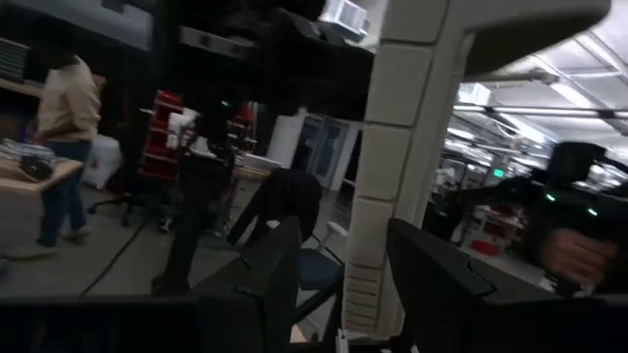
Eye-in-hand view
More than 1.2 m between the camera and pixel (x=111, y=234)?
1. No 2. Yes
2. Yes
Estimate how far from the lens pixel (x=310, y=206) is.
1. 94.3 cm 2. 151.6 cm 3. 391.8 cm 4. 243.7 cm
4. 243.7 cm
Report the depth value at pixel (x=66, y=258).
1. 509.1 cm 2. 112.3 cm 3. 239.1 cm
3. 239.1 cm
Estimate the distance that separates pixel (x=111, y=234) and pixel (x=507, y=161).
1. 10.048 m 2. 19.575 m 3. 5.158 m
3. 5.158 m
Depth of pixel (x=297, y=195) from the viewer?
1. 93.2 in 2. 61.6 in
1. 93.2 in
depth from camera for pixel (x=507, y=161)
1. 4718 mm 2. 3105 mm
1. 4718 mm
